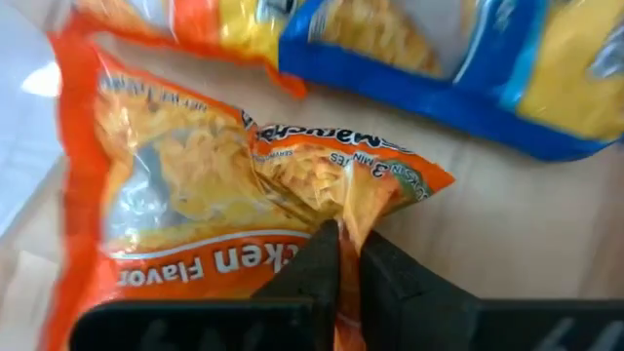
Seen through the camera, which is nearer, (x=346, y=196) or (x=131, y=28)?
(x=346, y=196)

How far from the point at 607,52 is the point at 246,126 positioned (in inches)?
4.68

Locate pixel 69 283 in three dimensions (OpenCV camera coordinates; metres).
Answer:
(-0.116, 0.050, 0.148)

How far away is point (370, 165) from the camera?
0.332 feet

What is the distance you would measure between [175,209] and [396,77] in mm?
90

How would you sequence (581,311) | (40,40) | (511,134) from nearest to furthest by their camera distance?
1. (581,311)
2. (511,134)
3. (40,40)

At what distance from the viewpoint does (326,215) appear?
0.104m

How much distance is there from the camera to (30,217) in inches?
6.26

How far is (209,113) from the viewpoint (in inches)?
4.60

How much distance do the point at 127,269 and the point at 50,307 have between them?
0.087 meters

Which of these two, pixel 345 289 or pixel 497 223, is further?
pixel 497 223

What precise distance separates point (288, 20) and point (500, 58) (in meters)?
0.074

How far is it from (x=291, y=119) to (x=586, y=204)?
125mm

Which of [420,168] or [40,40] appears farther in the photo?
[40,40]

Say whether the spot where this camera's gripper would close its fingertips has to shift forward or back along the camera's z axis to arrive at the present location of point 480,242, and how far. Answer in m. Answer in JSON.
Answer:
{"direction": "forward", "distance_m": 0.019}

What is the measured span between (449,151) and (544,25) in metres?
0.052

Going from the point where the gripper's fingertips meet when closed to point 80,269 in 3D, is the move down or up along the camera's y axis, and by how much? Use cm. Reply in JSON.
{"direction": "down", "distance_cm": 2.3}

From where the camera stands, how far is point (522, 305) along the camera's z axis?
1.38 inches

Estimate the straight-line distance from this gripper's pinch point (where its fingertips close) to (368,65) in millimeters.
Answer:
61

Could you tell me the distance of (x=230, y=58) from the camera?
125 mm

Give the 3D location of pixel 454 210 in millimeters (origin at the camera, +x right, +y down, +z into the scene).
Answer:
(58, 13, 131)

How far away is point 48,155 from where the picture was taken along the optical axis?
15.9cm

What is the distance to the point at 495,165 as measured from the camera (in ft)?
0.424

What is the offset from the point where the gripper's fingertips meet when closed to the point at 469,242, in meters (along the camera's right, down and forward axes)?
(0.053, 0.007, 0.019)

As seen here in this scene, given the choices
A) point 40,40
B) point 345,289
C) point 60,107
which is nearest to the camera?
point 345,289

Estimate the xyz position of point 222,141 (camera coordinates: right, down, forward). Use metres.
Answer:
(-0.033, -0.013, 0.113)

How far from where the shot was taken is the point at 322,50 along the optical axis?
0.114 meters
